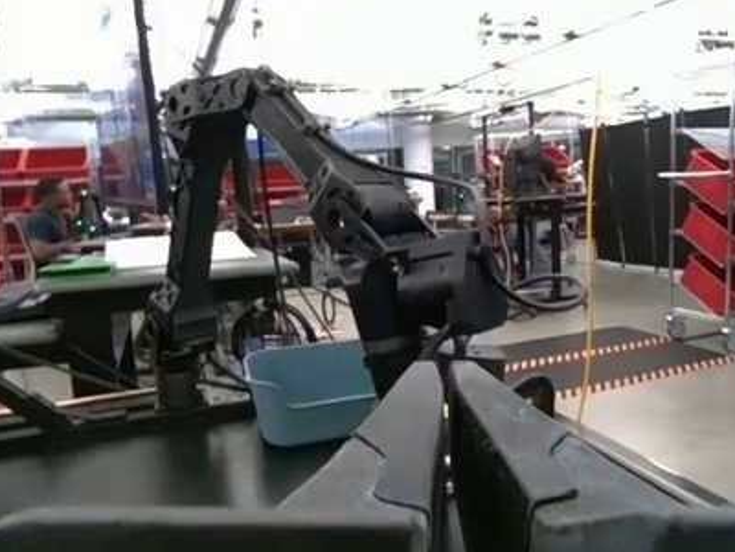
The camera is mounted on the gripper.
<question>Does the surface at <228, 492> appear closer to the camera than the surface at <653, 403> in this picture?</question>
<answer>Yes.</answer>
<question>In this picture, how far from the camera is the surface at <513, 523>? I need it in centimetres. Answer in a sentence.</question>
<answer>It's roughly 7 cm from the lens.</answer>
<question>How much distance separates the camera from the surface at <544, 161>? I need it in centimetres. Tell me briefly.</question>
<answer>523 cm.</answer>
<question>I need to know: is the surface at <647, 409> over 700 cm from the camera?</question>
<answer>No.</answer>
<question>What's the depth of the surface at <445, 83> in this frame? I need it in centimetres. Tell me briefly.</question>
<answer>537 cm, roughly.</answer>
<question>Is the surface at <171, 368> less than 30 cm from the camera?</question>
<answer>No.</answer>
